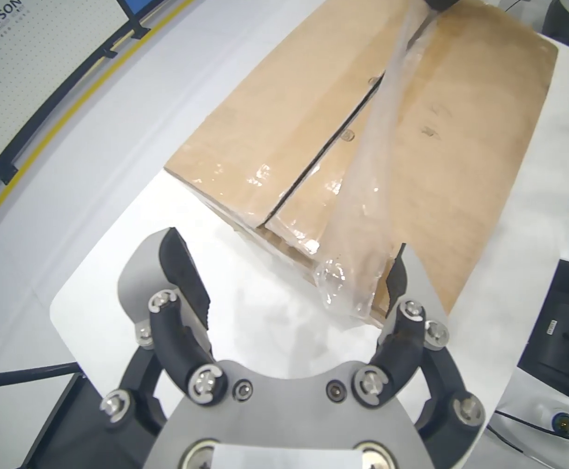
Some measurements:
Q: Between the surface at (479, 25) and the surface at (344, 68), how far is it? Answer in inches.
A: 5.5 in
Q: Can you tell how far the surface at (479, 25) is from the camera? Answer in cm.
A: 17.0 cm
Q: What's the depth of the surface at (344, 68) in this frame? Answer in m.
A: 0.174 m
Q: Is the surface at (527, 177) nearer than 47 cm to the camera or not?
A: yep
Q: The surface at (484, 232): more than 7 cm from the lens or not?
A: yep
